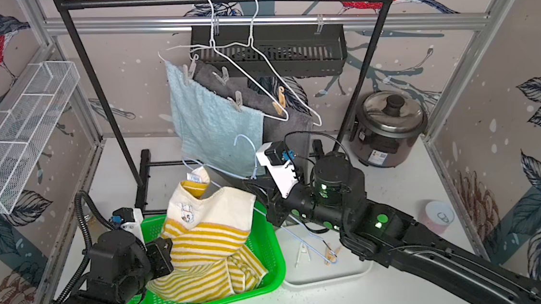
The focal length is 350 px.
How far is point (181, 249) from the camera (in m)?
0.752
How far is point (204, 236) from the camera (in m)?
0.785
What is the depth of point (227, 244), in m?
0.793
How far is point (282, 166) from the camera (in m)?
0.554
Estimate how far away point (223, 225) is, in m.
0.787
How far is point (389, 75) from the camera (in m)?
1.119
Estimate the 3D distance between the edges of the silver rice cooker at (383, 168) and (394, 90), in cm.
23.7
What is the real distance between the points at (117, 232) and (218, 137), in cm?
38.9
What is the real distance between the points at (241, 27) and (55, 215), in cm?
78.0
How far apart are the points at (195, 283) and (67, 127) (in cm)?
65.8
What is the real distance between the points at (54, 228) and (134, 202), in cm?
25.2
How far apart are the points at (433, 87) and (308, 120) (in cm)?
65.5
